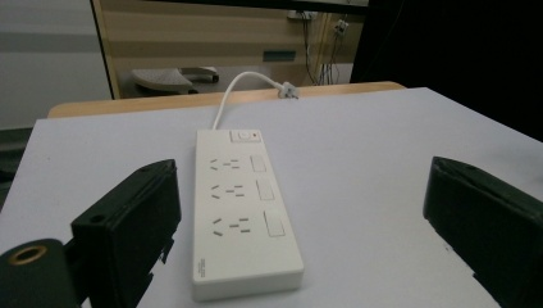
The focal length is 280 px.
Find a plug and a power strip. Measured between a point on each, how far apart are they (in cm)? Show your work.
Plug: pixel (288, 90), depth ≈ 55.4 cm
Power strip: pixel (247, 263), depth ≈ 21.4 cm
Offset across the image ≈ 21.7 cm
Depth offset = 55.4 - 21.4 = 34.0 cm
Straight-line distance = √(offset across the image² + depth offset²) = √(21.7² + 34.0²) = 40.3 cm
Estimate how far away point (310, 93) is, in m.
0.628
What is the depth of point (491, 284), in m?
0.069
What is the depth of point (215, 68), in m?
2.190
